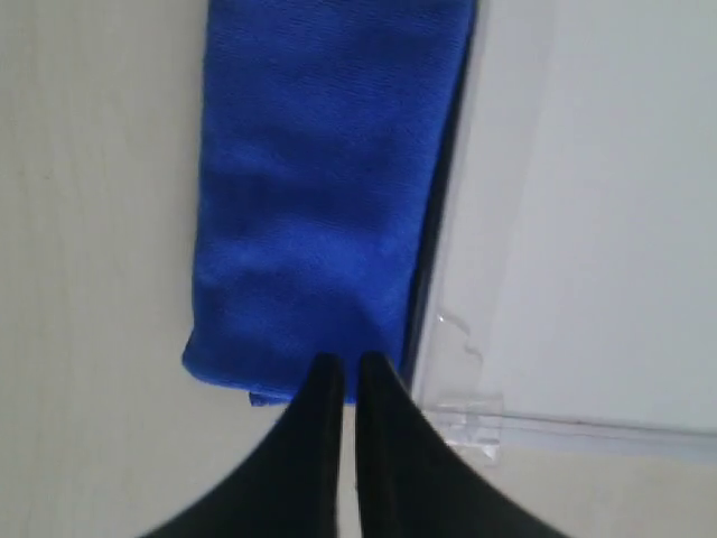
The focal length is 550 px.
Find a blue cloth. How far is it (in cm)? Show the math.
Position in the image: (329, 92)
Edges: (199, 189), (425, 206)
Apparent span = sqrt((425 - 199)^2 + (206 - 189)^2) = 227 px
Physical span ≈ 7.9 cm
Distance from the camera = focal length * physical span / apparent span = 550 * 7.9 / 227 = 19.1 cm
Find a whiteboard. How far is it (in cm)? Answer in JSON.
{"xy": [578, 263], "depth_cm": 23.6}
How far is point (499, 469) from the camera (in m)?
0.26
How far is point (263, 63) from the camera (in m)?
0.18
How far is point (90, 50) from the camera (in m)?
0.19
